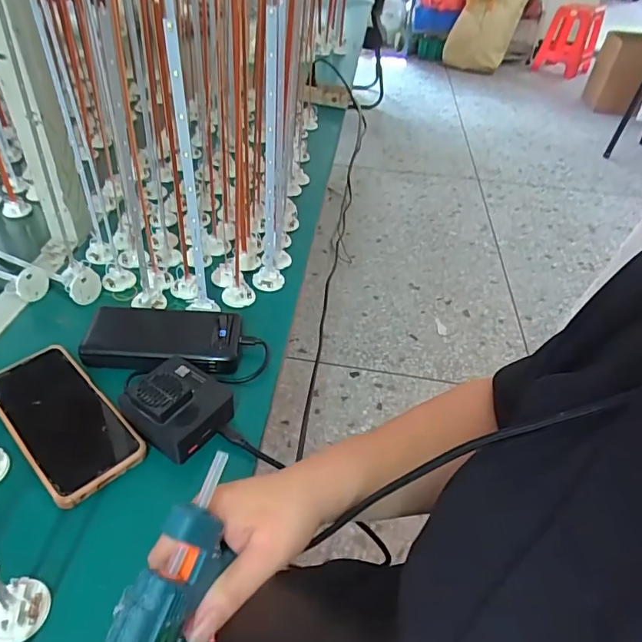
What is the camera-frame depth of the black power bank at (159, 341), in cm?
50.3
